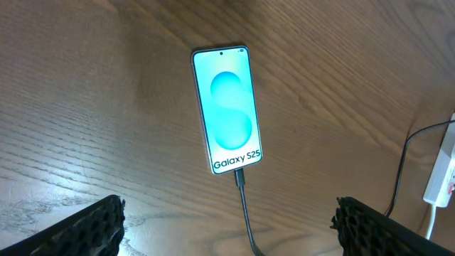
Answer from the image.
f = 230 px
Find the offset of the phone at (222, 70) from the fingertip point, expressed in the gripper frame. Your fingertips get to the phone if you move the hand 0.8 cm left, 1.6 cm up and 19.6 cm forward.
